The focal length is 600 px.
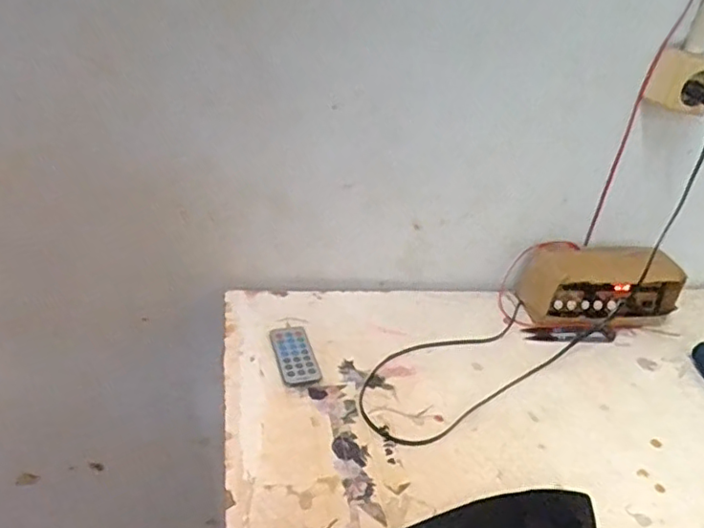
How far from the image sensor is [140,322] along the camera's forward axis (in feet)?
2.437

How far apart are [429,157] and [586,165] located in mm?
193

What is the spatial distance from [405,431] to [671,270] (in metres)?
0.393

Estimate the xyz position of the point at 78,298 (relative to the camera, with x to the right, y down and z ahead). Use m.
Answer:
(-0.321, 0.041, 0.709)

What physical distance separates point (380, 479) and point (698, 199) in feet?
1.851

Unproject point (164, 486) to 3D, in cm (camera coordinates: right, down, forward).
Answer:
(-27.9, 33.0, 89.5)

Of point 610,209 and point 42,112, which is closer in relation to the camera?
point 42,112

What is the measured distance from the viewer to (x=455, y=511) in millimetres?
501

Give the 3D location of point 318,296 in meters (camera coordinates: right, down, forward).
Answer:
(-0.041, 0.039, 0.728)

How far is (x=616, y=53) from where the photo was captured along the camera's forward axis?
66.3cm

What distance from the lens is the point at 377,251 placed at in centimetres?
74.0

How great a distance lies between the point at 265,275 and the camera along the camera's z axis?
2.427 ft

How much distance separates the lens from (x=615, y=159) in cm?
72.2

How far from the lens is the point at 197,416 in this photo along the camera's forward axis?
0.823 metres

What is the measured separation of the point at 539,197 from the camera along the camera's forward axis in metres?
0.732

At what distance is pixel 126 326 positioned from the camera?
74.1 centimetres

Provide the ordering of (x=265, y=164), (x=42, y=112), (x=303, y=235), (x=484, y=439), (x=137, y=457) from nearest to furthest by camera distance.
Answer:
(x=42, y=112)
(x=484, y=439)
(x=265, y=164)
(x=303, y=235)
(x=137, y=457)

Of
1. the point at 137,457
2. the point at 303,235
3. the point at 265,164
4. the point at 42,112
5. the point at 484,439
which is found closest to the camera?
the point at 42,112

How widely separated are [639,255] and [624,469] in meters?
0.276

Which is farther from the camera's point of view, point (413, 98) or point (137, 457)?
point (137, 457)

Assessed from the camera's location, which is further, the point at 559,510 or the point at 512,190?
the point at 512,190

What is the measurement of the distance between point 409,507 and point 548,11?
1.676ft

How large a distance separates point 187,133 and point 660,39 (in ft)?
1.684
